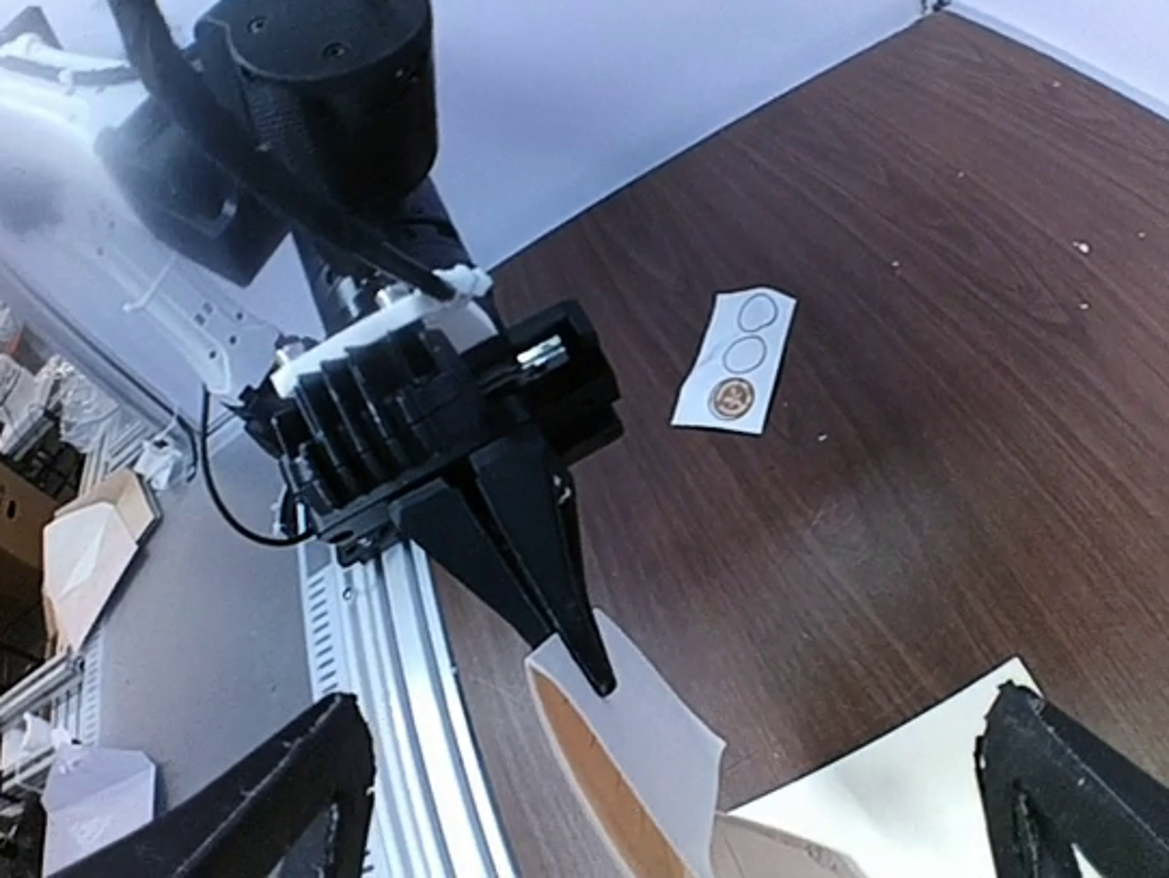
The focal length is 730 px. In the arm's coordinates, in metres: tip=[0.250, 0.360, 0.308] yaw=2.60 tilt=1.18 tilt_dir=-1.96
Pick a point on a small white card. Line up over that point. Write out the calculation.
Small white card: pixel (730, 387)
Spot straight below the gripper: (886, 841)
Offset right in the picture ≈ -0.063 m
Offset up in the picture ≈ 0.302 m
Picture right, in the arm's axes = (cos(yaw), sin(yaw)) = (cos(2.60), sin(2.60)) = (-0.857, 0.516)
Picture up, in the arm's axes = (-sin(yaw), cos(yaw)) = (-0.516, -0.857)
Move = offset right · picture right + offset up · picture up = -0.063 · (-0.857, 0.516) + 0.302 · (-0.516, -0.857) = (-0.102, -0.291) m
Goal = tip + move = (0.250, 0.360) + (-0.102, -0.291) = (0.148, 0.069) m
Distance to move = √((-0.102)² + (-0.291)²) = 0.308 m
Lined up before the move (within 0.02 m)? 0.308 ≥ 0.02, so no
